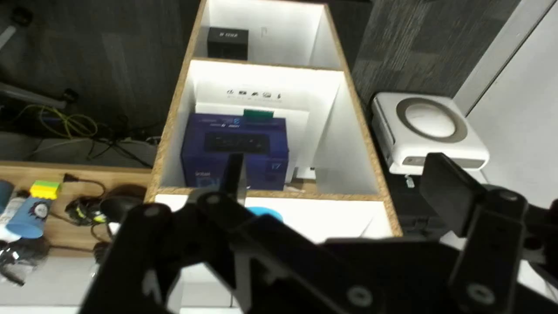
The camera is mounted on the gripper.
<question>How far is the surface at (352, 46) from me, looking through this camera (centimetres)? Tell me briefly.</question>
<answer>Looks like 89 centimeters.</answer>
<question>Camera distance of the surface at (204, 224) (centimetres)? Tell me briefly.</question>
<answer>About 11 centimeters from the camera.</answer>
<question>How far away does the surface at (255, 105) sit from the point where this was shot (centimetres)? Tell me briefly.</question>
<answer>It's roughly 61 centimeters from the lens.</answer>
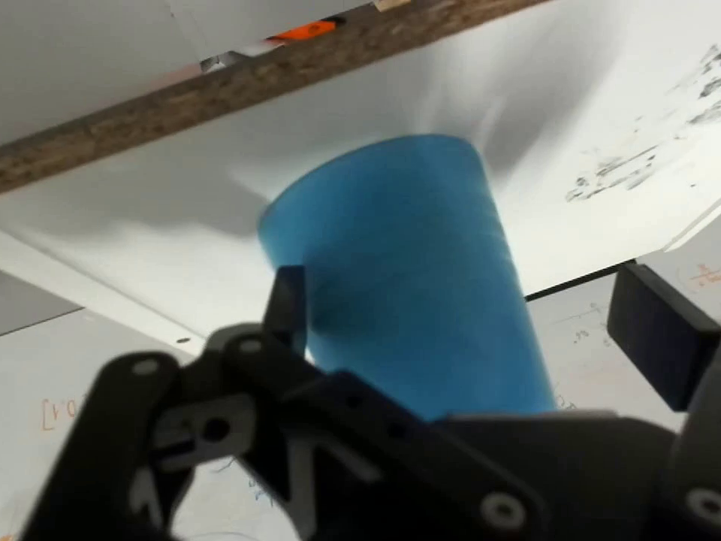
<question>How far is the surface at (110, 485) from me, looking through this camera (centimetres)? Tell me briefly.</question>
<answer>Looks like 8 centimeters.</answer>
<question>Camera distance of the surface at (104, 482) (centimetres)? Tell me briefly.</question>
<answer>About 8 centimeters from the camera.</answer>
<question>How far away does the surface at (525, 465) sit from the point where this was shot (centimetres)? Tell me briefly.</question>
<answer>It's roughly 9 centimeters from the lens.</answer>
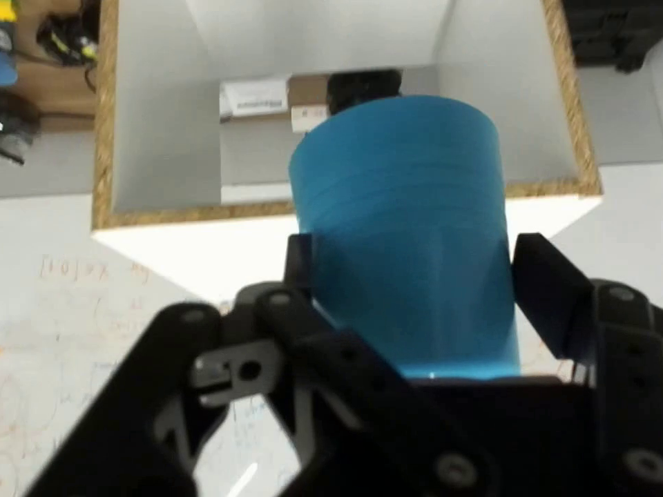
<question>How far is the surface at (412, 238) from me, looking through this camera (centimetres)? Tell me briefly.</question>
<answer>Looks like 15 centimeters.</answer>
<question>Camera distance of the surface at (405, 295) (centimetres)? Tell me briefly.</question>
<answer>About 14 centimeters from the camera.</answer>
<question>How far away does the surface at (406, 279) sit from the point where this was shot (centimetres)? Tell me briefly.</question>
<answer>It's roughly 14 centimeters from the lens.</answer>
